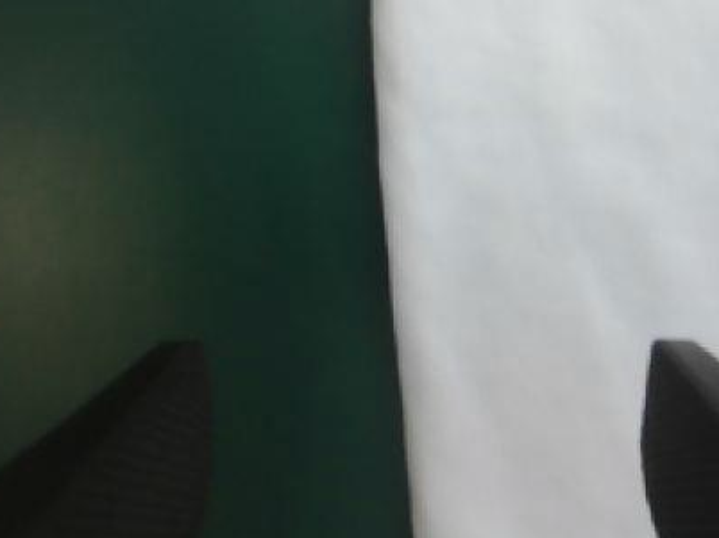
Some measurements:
In the plane at right angles to the fingers, the tool must move to align with the white T-shirt at (684, 108) by 5.0 centimetres to the right and 2.2 centimetres up.
Centering the claw on the teal-green cover at (77, 54) means moving it 6.7 centimetres to the left and 3.3 centimetres up.
